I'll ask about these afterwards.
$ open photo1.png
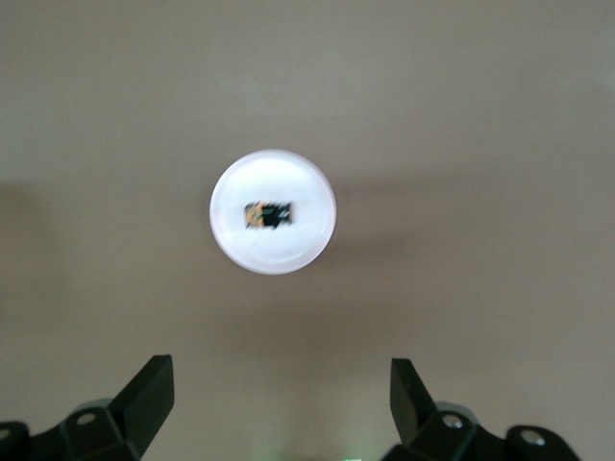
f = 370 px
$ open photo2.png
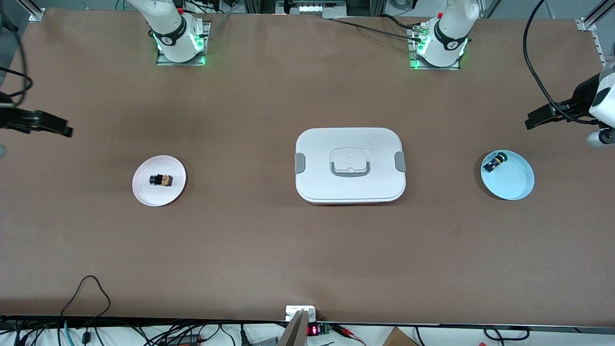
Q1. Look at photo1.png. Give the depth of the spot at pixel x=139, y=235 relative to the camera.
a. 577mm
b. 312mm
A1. a

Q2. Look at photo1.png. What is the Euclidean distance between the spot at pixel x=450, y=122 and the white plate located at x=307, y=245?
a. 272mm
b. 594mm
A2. a

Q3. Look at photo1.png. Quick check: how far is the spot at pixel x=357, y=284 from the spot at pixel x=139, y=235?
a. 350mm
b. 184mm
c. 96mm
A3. a

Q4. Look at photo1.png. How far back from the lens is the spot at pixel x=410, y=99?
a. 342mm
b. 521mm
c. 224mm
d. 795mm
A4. b

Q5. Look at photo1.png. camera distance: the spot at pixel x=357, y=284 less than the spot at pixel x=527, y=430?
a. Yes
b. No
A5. b

